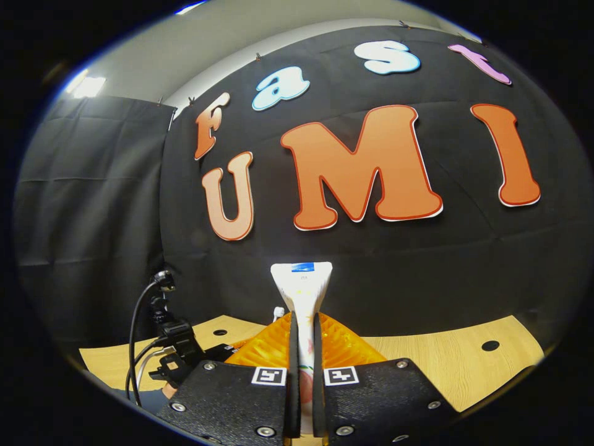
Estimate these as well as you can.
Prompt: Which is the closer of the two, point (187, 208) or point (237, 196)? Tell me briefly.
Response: Point (237, 196) is closest.

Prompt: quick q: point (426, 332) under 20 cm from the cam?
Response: no

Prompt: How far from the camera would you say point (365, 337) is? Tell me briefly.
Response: It's about 43.2 cm away.

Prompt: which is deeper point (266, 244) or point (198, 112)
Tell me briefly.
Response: point (198, 112)

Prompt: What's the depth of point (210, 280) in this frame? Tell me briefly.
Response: It's about 72.1 cm away.

